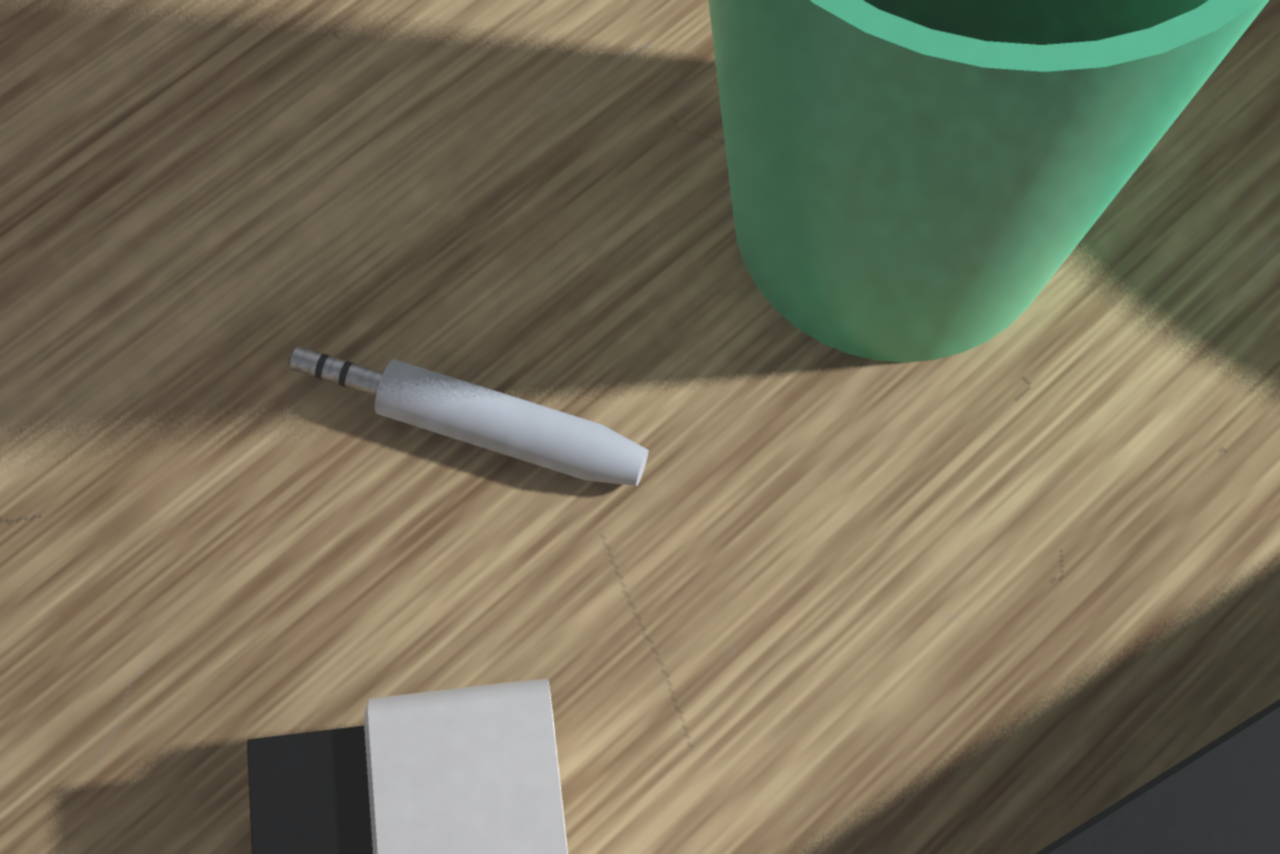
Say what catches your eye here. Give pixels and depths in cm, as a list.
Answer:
- plug (485, 418): 25.3 cm

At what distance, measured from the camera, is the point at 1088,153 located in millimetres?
201

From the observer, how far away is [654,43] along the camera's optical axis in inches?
11.22

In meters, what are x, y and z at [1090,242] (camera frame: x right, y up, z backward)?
(0.066, 0.027, -0.273)

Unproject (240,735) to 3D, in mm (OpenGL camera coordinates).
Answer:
(-52, -40, -244)

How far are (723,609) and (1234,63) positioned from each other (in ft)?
0.385

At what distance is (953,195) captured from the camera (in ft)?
0.683

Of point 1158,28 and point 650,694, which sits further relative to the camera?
point 650,694

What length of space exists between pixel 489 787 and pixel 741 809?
36 millimetres

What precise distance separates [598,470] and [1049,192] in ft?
0.242

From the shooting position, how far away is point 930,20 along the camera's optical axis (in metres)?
0.266

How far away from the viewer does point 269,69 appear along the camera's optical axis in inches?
11.12

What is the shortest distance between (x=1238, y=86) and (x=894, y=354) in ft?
0.236

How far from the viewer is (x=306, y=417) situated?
0.856 feet

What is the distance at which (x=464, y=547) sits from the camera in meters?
0.254

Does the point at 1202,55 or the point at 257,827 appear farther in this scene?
the point at 257,827

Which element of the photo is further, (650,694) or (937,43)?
(650,694)

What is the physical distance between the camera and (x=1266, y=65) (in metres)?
0.285
